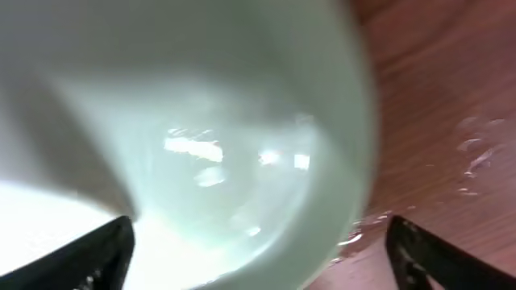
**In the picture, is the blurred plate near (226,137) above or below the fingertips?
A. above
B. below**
A. above

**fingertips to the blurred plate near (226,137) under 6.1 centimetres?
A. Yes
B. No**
A. Yes

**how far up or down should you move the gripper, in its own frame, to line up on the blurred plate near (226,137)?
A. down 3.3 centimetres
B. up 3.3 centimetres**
B. up 3.3 centimetres

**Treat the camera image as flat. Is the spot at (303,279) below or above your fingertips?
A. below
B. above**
A. below

